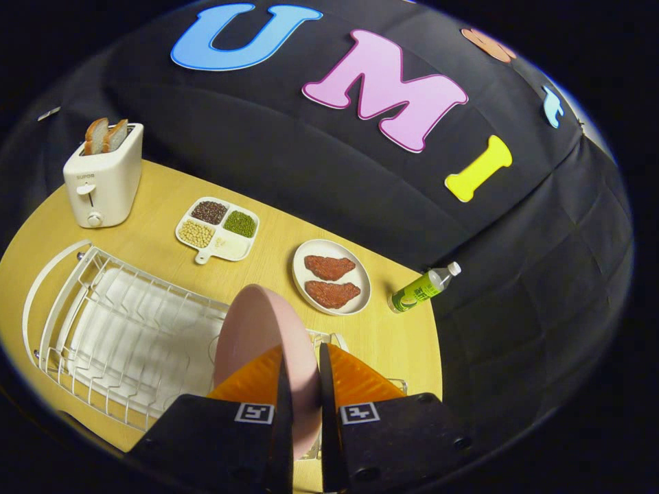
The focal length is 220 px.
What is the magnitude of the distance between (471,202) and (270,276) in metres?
0.728

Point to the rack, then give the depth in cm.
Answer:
[126,335], 18.5 cm

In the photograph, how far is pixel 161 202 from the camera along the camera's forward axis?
371 mm

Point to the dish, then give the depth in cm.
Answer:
(331,276), 46.9 cm

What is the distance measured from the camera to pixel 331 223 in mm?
707

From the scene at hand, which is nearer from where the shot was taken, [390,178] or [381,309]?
[381,309]

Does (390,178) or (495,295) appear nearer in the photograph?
(390,178)

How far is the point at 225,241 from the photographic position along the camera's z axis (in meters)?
0.390

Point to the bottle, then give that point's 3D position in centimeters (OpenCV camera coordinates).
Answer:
[423,289], at (21.2, 10.6, 46.8)

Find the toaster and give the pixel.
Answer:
(101,182)

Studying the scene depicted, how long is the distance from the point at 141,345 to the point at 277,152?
53.5 cm

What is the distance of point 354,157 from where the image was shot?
535mm

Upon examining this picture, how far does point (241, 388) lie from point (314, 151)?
1.819 feet

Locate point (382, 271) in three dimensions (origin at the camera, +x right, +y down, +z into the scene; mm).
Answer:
(148, 76, 610)

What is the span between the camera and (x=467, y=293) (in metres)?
0.835

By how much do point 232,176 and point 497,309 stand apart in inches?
42.75

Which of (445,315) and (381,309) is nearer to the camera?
(381,309)

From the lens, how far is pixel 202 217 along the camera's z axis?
1.287 feet

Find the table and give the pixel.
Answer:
[168,192]

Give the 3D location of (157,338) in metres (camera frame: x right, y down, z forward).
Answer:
(-0.231, 0.142, 0.215)

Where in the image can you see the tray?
(217, 229)

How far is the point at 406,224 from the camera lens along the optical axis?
74.7 centimetres

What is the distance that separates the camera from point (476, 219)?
29.83 inches
